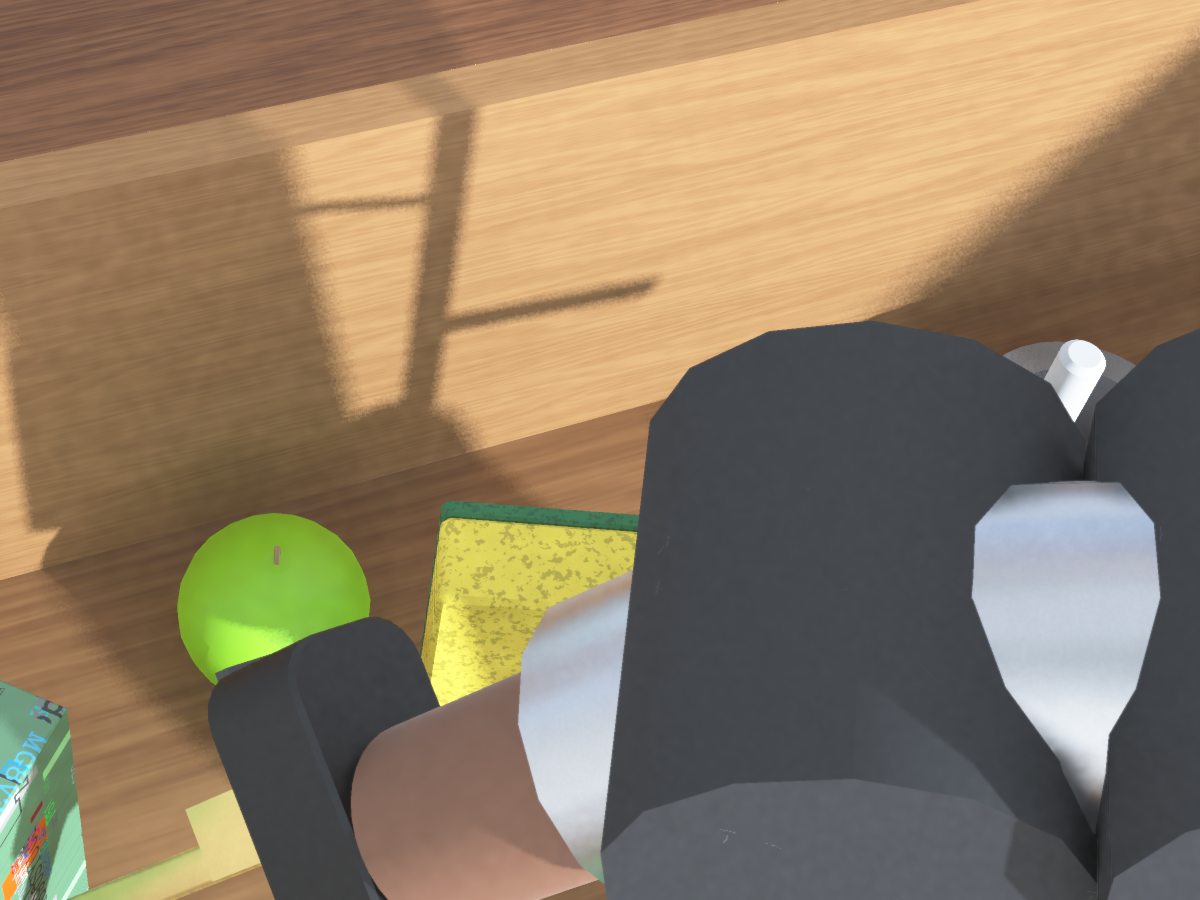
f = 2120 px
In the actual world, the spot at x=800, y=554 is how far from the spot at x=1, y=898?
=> 31.7 centimetres.
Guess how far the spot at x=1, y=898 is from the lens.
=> 64.7 centimetres.
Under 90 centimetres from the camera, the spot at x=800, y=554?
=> Yes.
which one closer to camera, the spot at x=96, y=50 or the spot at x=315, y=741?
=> The spot at x=315, y=741.
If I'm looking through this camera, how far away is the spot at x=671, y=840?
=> 45.1 centimetres.
